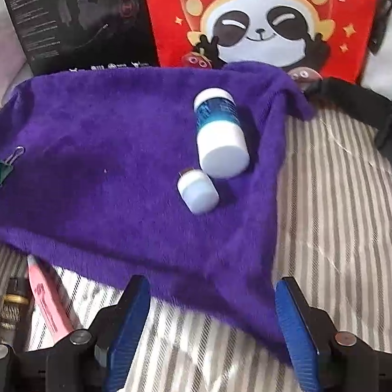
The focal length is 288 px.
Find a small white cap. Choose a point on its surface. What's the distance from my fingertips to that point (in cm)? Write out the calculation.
Where the fingertips would meet: at (215, 288), depth ~ 12.9 cm
Small white cap: at (198, 190), depth ~ 19.0 cm
Forward = object depth - fingertip depth = 19.0 - 12.9 = 6.1 cm
Right of the fingertips ~ -1.1 cm
Down from the fingertips ~ -4.9 cm
Distance = sqrt(forward**2 + right**2 + down**2) = sqrt(6.1**2 + (-1.1)**2 + (-4.9)**2) = 7.9 cm
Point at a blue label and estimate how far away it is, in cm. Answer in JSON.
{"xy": [217, 111], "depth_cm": 21.5}
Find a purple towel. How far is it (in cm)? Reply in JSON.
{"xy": [113, 190], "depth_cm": 22.2}
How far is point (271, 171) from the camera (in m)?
0.183
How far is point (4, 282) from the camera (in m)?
0.185
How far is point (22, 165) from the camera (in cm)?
25.3
